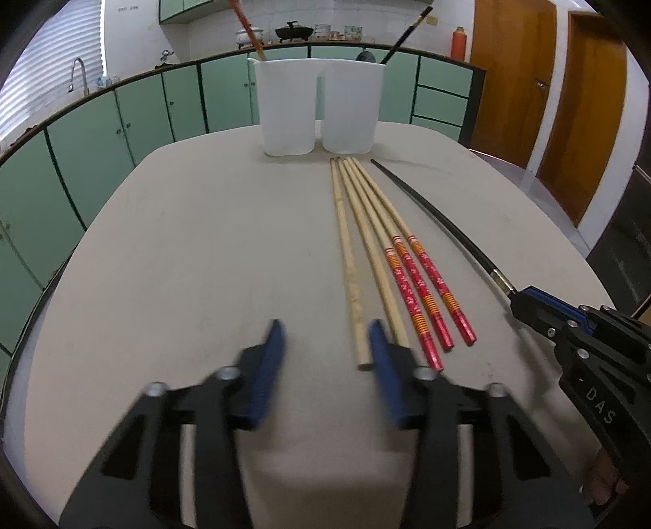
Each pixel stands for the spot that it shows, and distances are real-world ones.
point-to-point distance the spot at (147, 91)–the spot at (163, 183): 159 centimeters
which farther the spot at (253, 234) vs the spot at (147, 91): The spot at (147, 91)
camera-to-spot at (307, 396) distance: 10 centimeters
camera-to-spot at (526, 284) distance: 15 centimeters
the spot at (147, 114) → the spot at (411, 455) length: 189 centimeters
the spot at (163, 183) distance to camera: 25 centimeters
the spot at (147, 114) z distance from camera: 107 centimeters
